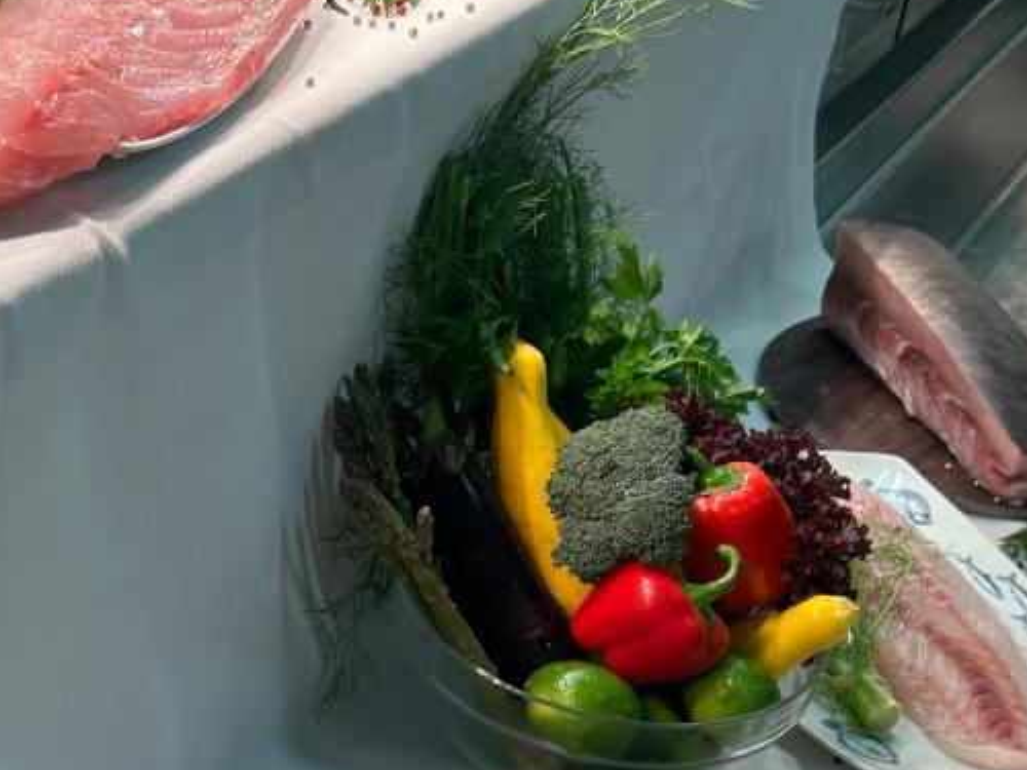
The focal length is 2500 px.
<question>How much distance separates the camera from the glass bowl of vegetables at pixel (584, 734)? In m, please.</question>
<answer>1.33</answer>
